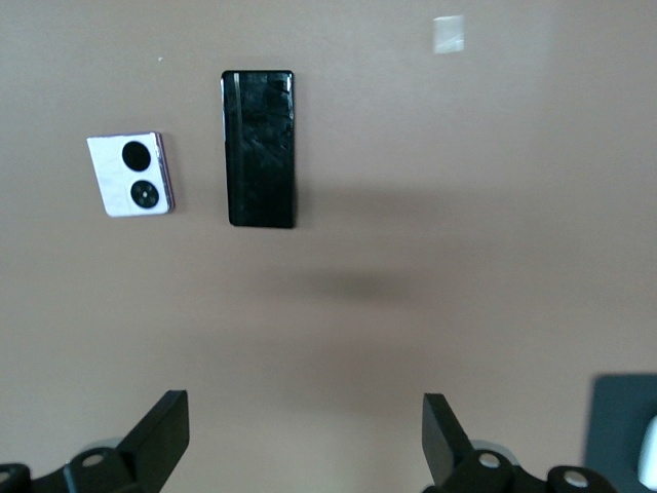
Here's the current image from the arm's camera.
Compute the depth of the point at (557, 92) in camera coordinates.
Maybe 37.0 cm.
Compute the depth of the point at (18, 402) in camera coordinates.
Maybe 54.9 cm.
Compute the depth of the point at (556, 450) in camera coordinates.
Maybe 49.8 cm.
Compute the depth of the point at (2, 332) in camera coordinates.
Maybe 51.4 cm.
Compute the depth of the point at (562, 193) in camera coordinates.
Maybe 39.9 cm.
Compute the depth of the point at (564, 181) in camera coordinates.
Maybe 39.5 cm.
